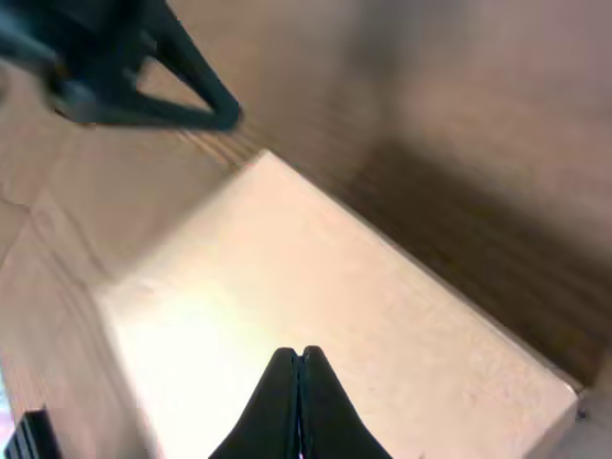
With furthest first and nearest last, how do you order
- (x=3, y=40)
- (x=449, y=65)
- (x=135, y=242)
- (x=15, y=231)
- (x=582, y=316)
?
(x=15, y=231) → (x=135, y=242) → (x=449, y=65) → (x=582, y=316) → (x=3, y=40)

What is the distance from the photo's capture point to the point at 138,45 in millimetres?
199

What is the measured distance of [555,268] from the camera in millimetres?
234

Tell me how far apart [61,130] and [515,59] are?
0.71m

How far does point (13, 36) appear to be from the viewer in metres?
0.17

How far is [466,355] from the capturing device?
0.563 feet

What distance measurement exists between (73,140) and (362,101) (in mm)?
571

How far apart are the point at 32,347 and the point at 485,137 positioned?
0.64 metres

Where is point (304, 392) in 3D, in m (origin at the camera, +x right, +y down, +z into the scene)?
(0.000, 0.029, 0.073)

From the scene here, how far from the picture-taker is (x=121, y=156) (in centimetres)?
57.4

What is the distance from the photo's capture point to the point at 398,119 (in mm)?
322

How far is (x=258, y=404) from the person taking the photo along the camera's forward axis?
69mm

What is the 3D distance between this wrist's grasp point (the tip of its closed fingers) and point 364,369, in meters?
0.10

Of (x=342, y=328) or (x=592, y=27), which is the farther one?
(x=592, y=27)

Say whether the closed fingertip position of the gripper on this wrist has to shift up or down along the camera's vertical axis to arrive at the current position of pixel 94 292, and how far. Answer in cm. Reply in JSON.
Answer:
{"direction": "down", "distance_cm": 4.6}

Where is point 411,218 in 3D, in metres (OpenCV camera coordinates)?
(0.074, -0.008, 0.293)

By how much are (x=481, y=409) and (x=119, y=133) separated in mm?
594

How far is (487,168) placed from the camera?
27.1 centimetres

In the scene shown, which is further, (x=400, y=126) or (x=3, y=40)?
(x=400, y=126)

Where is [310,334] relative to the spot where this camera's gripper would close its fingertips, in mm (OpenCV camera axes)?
(5, 16, 103)

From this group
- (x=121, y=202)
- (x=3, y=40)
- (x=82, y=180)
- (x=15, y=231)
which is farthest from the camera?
(x=15, y=231)

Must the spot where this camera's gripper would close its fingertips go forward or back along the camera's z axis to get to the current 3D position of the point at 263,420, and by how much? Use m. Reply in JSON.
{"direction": "back", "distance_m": 0.030}

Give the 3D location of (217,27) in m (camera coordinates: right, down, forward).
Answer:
(-0.112, -0.256, 0.518)

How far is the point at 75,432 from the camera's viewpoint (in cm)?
46.1

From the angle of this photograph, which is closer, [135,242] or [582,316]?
[582,316]

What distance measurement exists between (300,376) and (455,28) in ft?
1.04

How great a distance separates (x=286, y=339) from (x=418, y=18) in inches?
11.11
